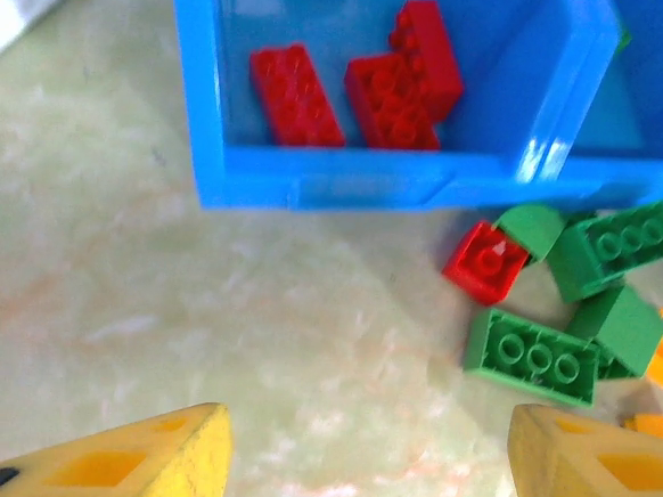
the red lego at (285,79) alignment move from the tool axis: 0.046 m to the left, then 0.040 m up.
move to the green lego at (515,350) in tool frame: 0.073 m to the right, then 0.078 m down, then 0.107 m forward.
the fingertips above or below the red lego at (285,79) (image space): Below.
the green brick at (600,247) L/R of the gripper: Right.
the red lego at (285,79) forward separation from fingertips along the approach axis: 0.180 m.
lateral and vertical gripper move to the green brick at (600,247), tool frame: 0.118 m to the right, then 0.034 m down.
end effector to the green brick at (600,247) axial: 0.136 m.
